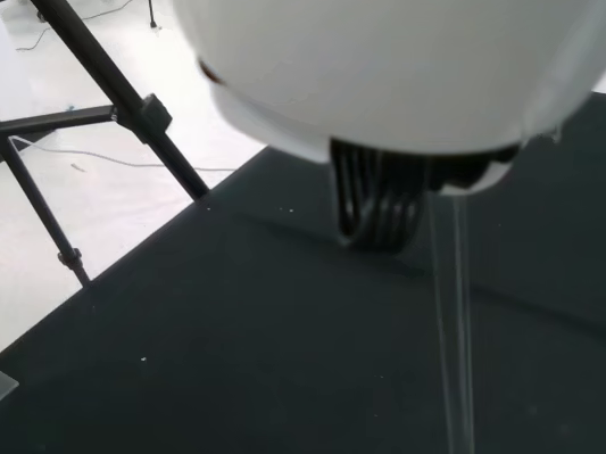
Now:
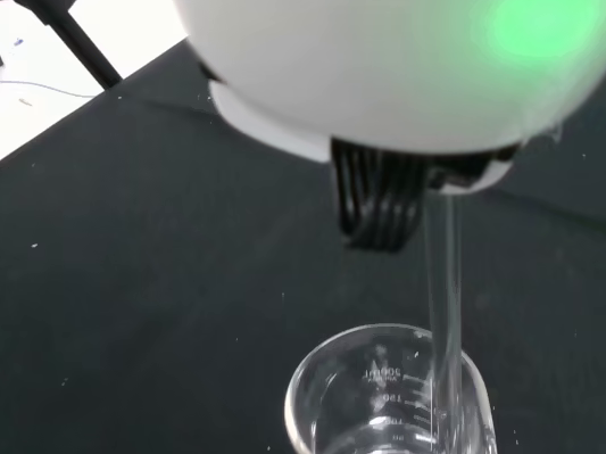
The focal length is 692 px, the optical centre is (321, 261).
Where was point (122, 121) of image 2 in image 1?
[213, 233]
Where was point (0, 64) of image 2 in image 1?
[51, 131]
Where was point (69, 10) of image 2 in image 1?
[166, 132]
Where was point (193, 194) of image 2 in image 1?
[285, 309]
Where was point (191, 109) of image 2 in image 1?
[276, 223]
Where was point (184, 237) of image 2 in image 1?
[280, 354]
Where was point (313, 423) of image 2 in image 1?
out of view
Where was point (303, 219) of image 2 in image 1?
[389, 338]
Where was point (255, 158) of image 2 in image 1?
[339, 275]
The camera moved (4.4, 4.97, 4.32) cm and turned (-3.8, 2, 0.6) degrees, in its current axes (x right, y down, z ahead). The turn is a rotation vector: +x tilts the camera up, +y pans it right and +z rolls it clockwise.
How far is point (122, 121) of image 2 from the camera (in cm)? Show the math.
In image 1: (213, 233)
Lens distortion: small
With the camera's turn undone = (213, 233) rotated by (3.8, -2, -0.6) degrees = (187, 188)
Parallax in y = 188 - 121 = 67 px
Pixels from centre = 188 - 261 = -73 px
Depth = (focal length · move down - pixels from centre · move ahead) / parallax = (692 · 4.97 - (-73) · 4.32) / 67 = (3439.24 - (-315.36)) / 67 = 3754.6 / 67 = 56.0 cm
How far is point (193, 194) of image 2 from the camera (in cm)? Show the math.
In image 1: (285, 309)
Lens distortion: small
With the camera's turn undone = (285, 309) rotated by (3.8, -2, -0.6) degrees = (261, 264)
Parallax in y = 264 - 194 = 70 px
Pixels from centre = 264 - 261 = 3 px
Depth = (focal length · move down - pixels from centre · move ahead) / parallax = (692 · 4.97 - 3 · 4.32) / 70 = (3439.24 - 12.96) / 70 = 3426.28 / 70 = 48.9 cm
